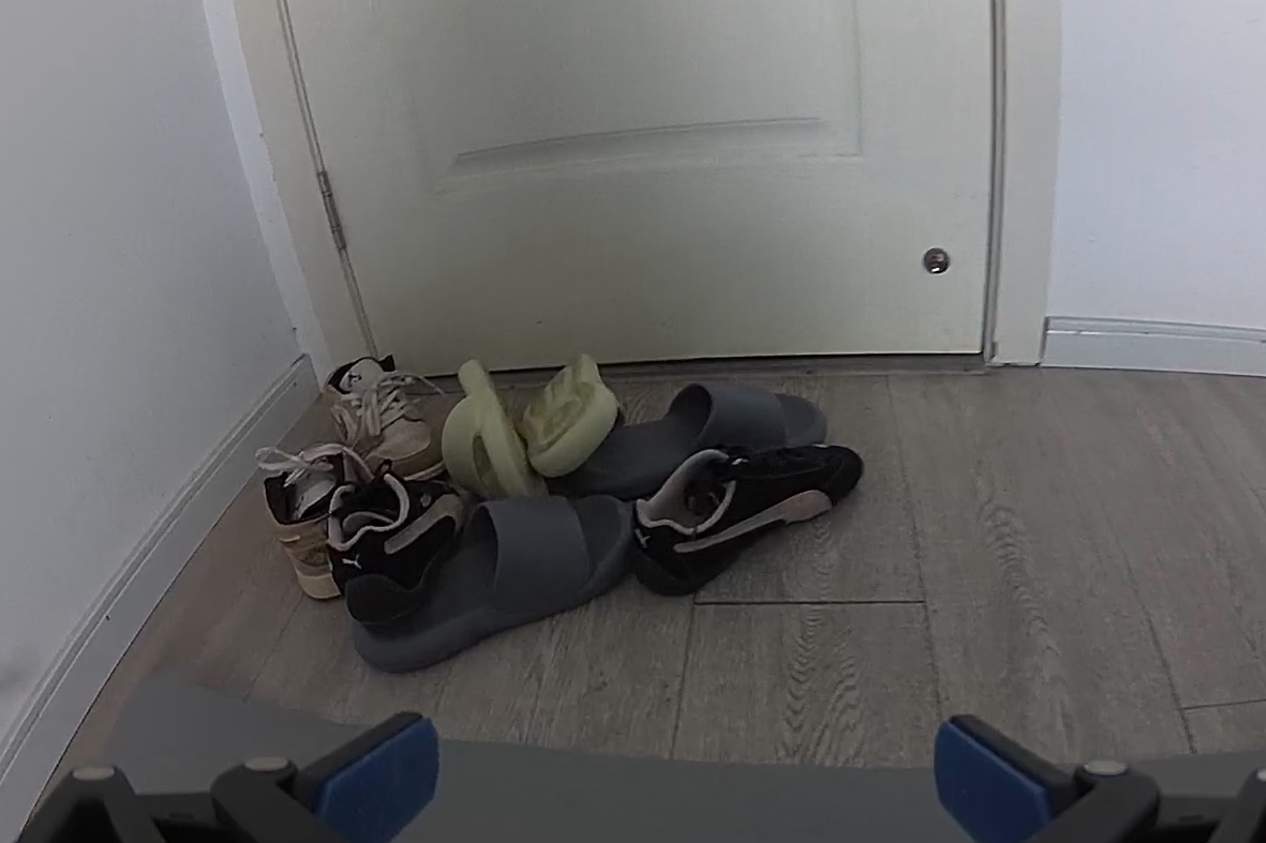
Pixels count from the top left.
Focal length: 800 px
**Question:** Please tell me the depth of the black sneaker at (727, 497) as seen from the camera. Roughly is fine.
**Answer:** Around 67 centimetres

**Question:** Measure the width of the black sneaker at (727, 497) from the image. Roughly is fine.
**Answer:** Around 9 centimetres

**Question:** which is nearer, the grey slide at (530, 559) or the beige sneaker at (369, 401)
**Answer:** The grey slide

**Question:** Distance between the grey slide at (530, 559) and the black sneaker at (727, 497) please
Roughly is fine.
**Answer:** Around 17 centimetres

